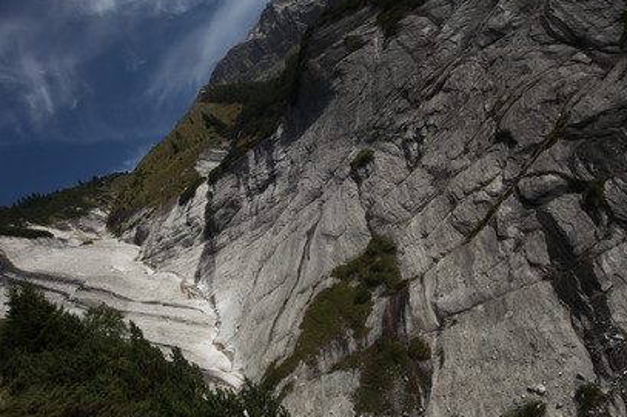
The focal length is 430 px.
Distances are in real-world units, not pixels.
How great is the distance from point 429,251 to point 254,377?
17.0m

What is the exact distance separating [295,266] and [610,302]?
27.3 meters

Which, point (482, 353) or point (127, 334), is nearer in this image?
point (482, 353)

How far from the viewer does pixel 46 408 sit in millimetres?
19243

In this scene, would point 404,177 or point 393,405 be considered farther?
point 404,177

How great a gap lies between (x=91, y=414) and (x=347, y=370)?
14.2m

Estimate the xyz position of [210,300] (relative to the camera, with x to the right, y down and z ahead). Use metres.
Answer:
(-12.62, 11.23, 53.22)

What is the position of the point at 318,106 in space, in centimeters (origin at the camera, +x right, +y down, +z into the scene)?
(56, -1295, 5448)

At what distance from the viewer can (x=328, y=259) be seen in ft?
124

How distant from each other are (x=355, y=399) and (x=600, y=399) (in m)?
12.4

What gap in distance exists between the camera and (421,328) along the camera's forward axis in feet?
83.2

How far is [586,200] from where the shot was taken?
71.1 ft

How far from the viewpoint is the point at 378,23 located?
1960 inches

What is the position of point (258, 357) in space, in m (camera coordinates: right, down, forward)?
(-4.60, 12.30, 36.20)

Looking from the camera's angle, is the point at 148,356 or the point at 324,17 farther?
the point at 324,17

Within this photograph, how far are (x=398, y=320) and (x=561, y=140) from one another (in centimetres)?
1429

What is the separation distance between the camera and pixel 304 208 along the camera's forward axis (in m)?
47.9

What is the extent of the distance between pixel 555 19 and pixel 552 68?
4.78 m

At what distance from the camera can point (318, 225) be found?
42.5 meters

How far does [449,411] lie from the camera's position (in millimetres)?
20929

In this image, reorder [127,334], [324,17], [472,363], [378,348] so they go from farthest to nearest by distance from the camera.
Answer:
[324,17] > [127,334] > [378,348] > [472,363]

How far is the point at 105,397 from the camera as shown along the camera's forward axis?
2014 cm

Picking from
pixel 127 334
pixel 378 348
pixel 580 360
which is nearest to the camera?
pixel 580 360
